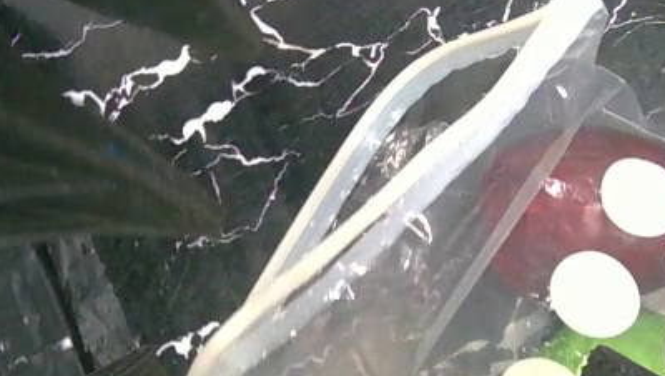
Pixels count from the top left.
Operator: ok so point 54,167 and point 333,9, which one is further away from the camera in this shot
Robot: point 333,9
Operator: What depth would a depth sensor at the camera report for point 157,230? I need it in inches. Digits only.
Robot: 8.2
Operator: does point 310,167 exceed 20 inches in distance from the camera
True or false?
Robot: false
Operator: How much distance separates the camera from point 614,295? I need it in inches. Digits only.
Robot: 9.0
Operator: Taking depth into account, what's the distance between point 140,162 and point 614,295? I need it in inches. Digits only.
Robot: 6.0
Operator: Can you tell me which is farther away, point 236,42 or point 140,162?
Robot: point 236,42
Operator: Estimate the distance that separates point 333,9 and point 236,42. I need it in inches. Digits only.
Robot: 4.9
